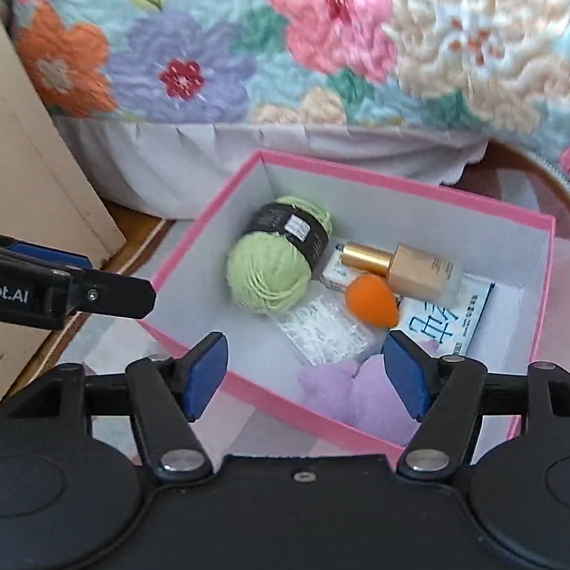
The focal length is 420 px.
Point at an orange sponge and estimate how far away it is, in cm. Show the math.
Position in the image: (371, 301)
Edge pixels: (353, 316), (392, 291)
Span in pixels = sqrt((392 - 353)**2 + (316 - 291)**2) = 46 px
True span ~ 3.9 cm
Depth = focal length * true span / span in pixels = 420 * 3.9 / 46 = 35.6 cm
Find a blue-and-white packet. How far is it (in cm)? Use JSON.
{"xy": [449, 321], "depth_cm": 34.1}
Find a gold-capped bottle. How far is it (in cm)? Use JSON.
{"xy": [405, 271], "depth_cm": 34.6}
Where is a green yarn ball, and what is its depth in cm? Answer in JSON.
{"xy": [271, 276], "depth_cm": 35.3}
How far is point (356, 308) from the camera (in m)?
0.350
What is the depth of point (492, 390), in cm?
8.3
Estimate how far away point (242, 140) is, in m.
0.431
